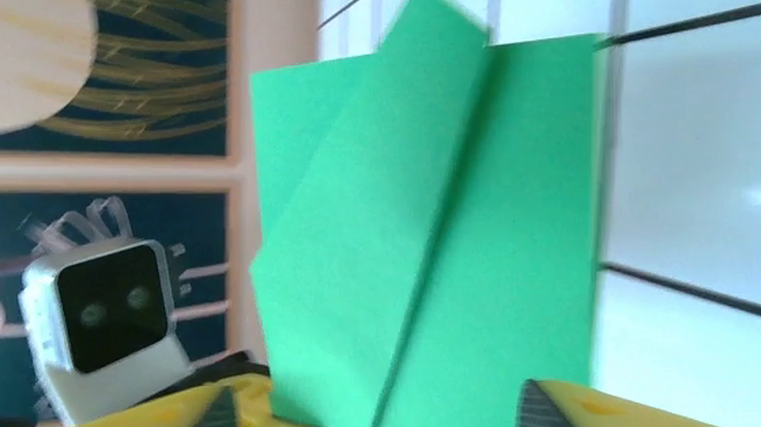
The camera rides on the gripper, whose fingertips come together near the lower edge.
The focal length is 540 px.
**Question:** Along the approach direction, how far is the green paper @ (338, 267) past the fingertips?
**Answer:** Roughly 2.1 inches.

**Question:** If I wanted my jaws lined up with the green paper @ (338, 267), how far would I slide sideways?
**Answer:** Roughly 0.4 inches left.

